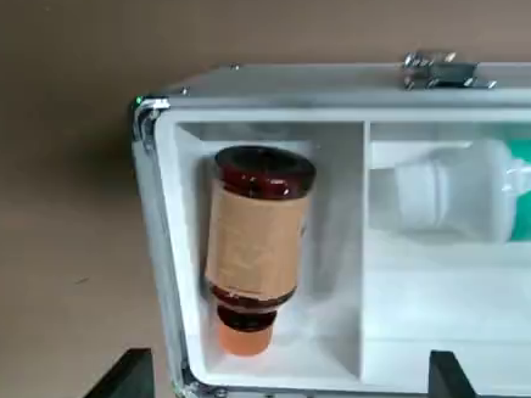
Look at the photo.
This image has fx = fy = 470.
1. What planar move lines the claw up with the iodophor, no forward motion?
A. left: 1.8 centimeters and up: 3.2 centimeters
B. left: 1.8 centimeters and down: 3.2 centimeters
A
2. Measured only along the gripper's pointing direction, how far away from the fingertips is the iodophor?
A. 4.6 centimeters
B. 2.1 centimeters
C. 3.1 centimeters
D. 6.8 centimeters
A
